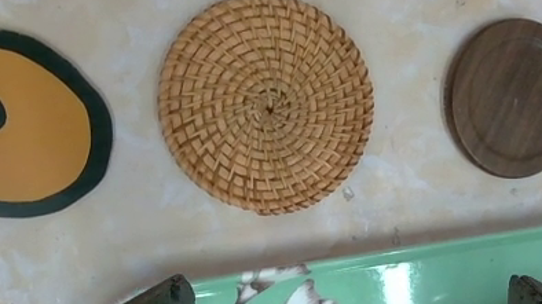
Camera distance of the woven rattan coaster at x=266, y=105?
A) 16.1 cm
B) 26.8 cm
B

Please tell me the depth of the yellow smiley-face coaster at x=6, y=128 as seen from the camera.
A) 13.9 cm
B) 40.6 cm
C) 69.3 cm
D) 23.8 cm
D

How much jaw opening does the woven rattan coaster at x=266, y=105 require?
A) 1.0 cm
B) 4.9 cm
C) 2.2 cm
D) 10.6 cm
D

